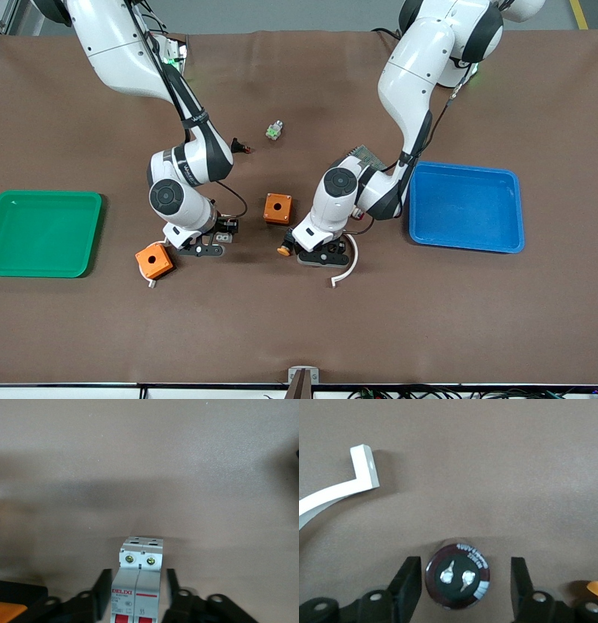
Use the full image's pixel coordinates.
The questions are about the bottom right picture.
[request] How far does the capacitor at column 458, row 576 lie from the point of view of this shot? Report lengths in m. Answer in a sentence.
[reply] The capacitor at column 458, row 576 has a depth from the camera of 0.133 m.
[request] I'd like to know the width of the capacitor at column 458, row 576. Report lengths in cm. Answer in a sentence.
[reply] The capacitor at column 458, row 576 has a width of 3.0 cm.
